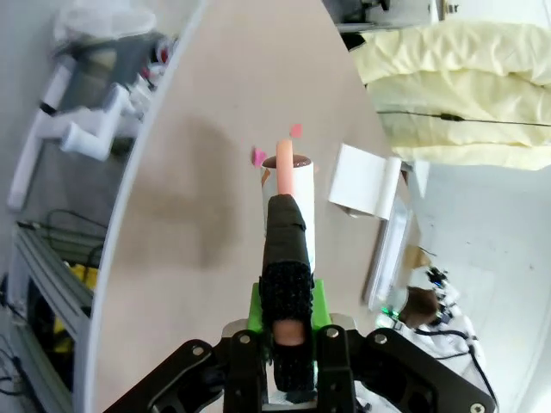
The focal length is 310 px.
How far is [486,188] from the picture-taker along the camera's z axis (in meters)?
3.603

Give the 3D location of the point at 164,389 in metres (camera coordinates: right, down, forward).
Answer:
(-0.037, 0.053, 0.084)

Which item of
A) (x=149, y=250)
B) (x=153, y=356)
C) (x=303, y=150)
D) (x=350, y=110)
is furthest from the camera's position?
(x=350, y=110)

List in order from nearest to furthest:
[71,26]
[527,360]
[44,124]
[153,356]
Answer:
1. [153,356]
2. [71,26]
3. [44,124]
4. [527,360]

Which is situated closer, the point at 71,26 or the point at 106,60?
the point at 71,26

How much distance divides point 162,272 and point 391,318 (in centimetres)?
230.4

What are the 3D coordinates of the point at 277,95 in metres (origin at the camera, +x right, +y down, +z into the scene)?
(-0.004, -0.144, 0.333)

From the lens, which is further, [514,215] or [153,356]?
[514,215]

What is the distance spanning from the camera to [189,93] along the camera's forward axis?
0.232 meters

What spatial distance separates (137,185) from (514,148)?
0.868m

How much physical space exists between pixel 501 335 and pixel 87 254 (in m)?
4.266

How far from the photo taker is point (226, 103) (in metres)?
0.270

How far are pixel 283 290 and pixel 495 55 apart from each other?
720 mm

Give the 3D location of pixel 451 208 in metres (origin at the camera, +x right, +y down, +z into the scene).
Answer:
(2.358, -0.195, 3.873)

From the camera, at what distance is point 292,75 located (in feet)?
1.131

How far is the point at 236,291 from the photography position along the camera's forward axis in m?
0.348

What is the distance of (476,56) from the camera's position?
52.1 cm

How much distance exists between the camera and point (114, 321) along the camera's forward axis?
214mm

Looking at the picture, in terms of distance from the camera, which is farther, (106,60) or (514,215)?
(514,215)

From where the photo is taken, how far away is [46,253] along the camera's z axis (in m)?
0.546

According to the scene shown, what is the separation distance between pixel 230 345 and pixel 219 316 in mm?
234

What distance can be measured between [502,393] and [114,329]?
4426 mm

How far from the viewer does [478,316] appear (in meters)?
3.337
